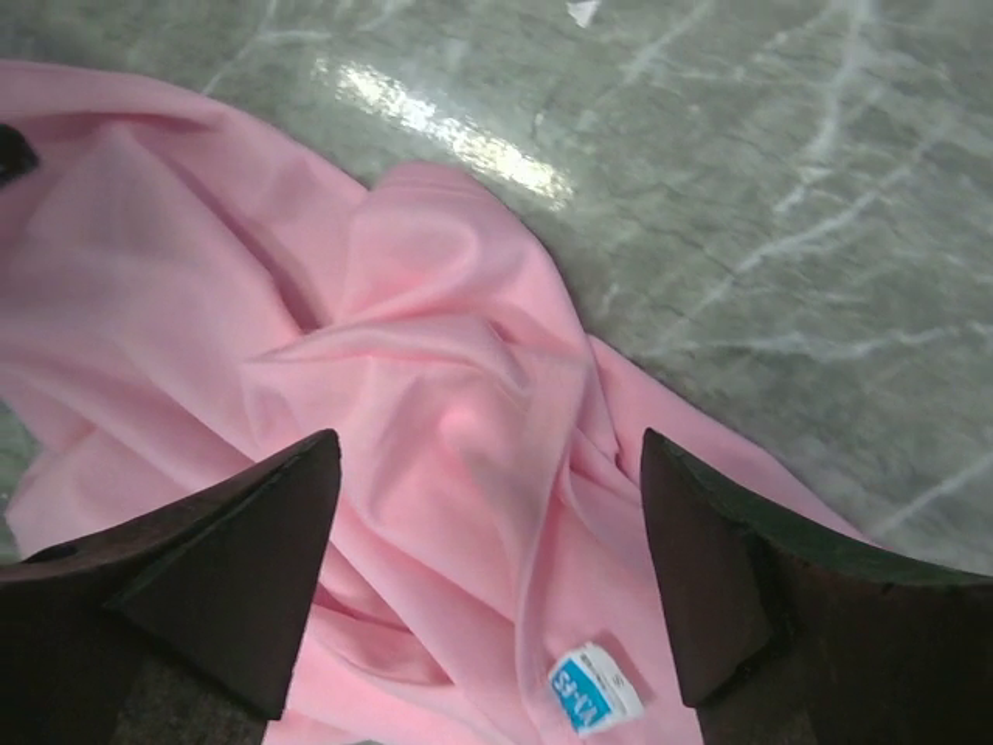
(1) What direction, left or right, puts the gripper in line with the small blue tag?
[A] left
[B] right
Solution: B
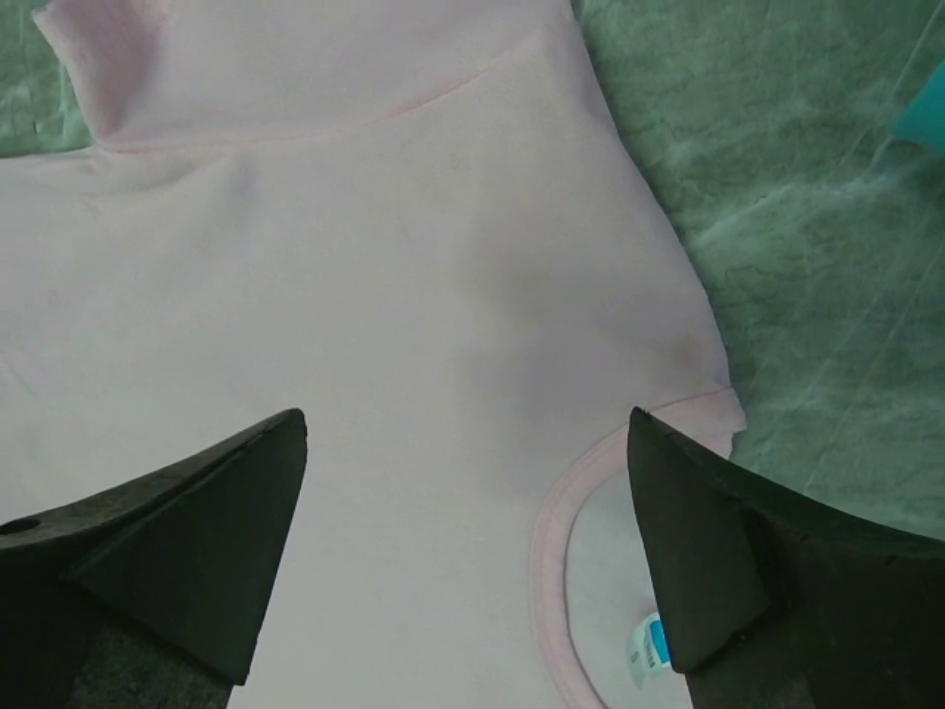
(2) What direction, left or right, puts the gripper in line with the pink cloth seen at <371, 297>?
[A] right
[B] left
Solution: B
